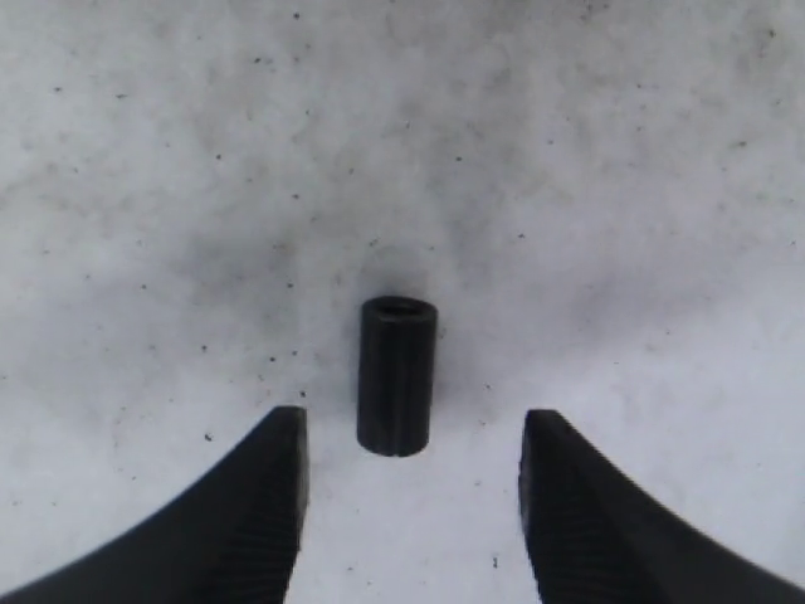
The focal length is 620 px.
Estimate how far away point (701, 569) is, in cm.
6.8
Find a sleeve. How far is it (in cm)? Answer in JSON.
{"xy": [394, 376], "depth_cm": 14.2}
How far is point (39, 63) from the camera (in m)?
0.123
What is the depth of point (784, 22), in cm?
15.9
